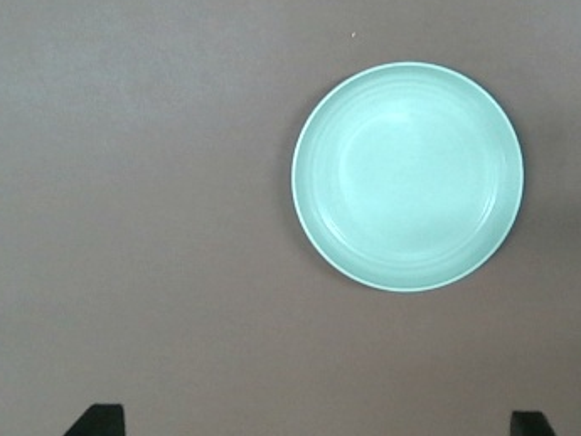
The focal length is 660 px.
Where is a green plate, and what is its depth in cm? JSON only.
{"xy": [408, 155], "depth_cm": 53.2}
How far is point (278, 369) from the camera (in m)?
0.565
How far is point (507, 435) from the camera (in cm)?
60.6
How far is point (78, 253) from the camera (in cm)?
55.3
